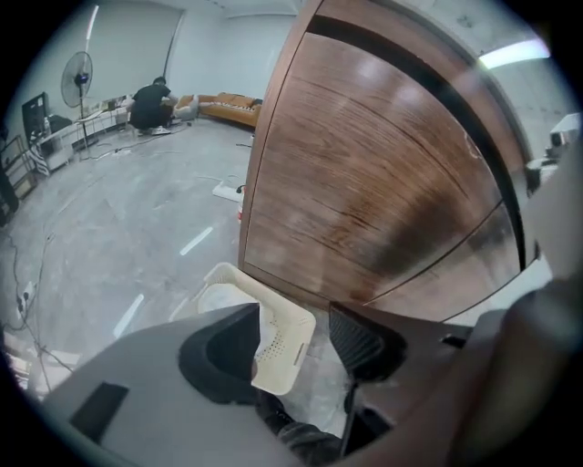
**How far is it from the point at (233, 192) over to the point at (189, 182) in inches?**
14 in

**Is it more than 80 in from the camera to the point at (243, 181)? Return a boolean.**
false

**Which lies at the greater depth: the point at (233, 192) or the point at (216, 221)?**
the point at (233, 192)

**I'm checking: the point at (189, 182) further than 26 in from the camera? Return a boolean.**
true

**In this picture, how far from the camera is the point at (229, 160) in inches?**
48 in

**Pick the nearer of the point at (200, 260) and the point at (174, 176).**
the point at (200, 260)

